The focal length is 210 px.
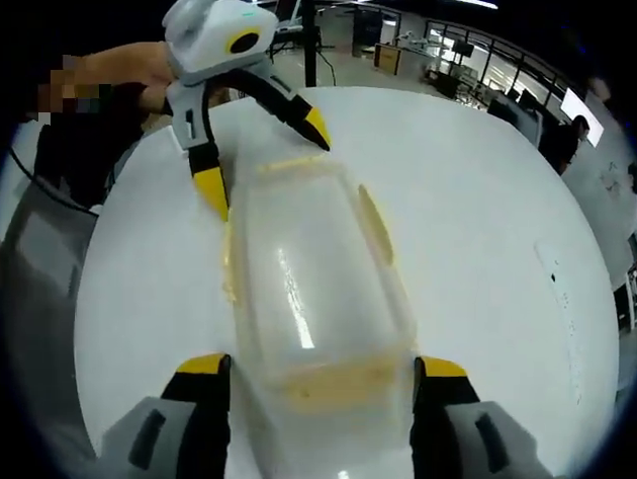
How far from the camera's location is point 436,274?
0.468 ft

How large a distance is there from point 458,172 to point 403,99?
255 millimetres

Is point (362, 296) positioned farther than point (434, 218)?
No

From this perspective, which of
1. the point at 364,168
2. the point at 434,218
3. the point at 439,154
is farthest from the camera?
the point at 439,154

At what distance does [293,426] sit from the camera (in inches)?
3.48

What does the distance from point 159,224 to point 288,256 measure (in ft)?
0.473

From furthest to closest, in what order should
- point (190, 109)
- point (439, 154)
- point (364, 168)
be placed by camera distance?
1. point (439, 154)
2. point (364, 168)
3. point (190, 109)

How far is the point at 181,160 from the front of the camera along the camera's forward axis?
230mm

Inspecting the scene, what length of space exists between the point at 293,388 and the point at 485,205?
261 millimetres

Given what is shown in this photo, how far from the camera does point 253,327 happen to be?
0.402 feet

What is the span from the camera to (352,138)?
0.241 m

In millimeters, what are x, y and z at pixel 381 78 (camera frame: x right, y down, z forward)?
(1047, -2756, 2724)

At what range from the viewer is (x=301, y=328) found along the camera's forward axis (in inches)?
4.84

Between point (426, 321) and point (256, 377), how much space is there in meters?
0.117

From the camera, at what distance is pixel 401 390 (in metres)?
0.100

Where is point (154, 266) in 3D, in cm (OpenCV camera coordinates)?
(-14.5, 2.1, 14.5)

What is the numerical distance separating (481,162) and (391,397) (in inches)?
13.11

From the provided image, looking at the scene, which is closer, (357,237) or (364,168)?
(357,237)

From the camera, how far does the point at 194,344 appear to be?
114 mm

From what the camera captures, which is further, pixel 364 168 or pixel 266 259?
pixel 364 168

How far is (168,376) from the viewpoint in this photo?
0.098 meters

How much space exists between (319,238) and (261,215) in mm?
53

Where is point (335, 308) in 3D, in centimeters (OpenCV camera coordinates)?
(1.1, 4.4, 13.0)
